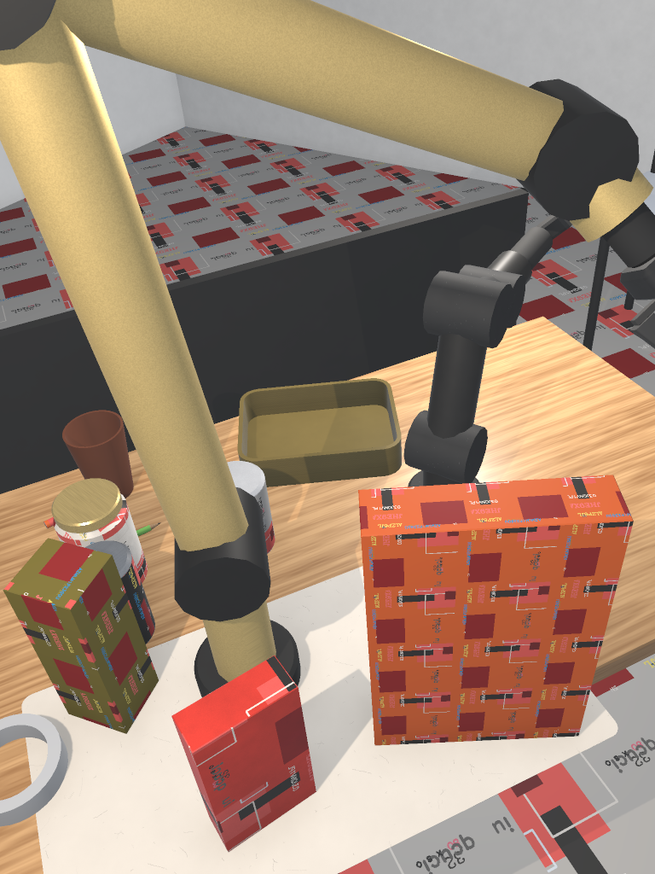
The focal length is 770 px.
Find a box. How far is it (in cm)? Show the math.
Pixel: (488, 605)
Edge pixels: (367, 618), (611, 604)
Span in the image = √((611 - 367)² + (618 - 604)²) = 244 px
Actual span ≈ 19.5 cm
Depth = focal length · actual span / span in the image = 770 · 19.5 / 244 = 61.5 cm
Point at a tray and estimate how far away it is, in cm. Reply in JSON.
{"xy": [321, 430], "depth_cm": 112.8}
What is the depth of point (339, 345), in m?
1.291
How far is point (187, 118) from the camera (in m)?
4.359
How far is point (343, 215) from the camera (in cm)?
330.6
